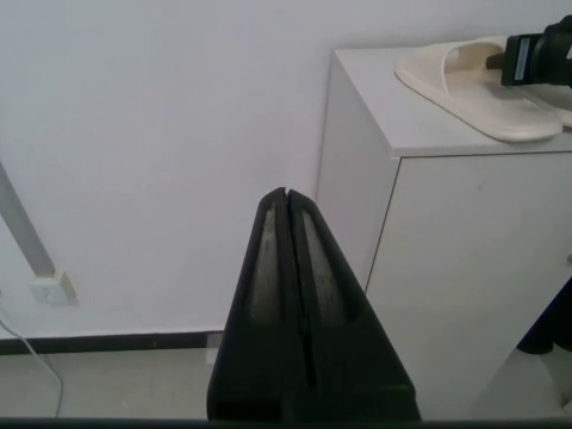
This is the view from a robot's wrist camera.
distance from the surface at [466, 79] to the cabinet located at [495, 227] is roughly 19.3 cm
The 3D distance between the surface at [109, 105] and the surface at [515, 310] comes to 73.4 cm.
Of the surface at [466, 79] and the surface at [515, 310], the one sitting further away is the surface at [515, 310].
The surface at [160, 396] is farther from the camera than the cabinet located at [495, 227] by 57.1 cm.
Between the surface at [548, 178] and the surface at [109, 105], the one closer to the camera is the surface at [548, 178].
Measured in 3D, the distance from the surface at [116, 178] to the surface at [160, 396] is 65.2 cm.
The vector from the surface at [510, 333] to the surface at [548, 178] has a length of 32.5 cm.
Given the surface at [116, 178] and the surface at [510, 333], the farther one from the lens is the surface at [116, 178].
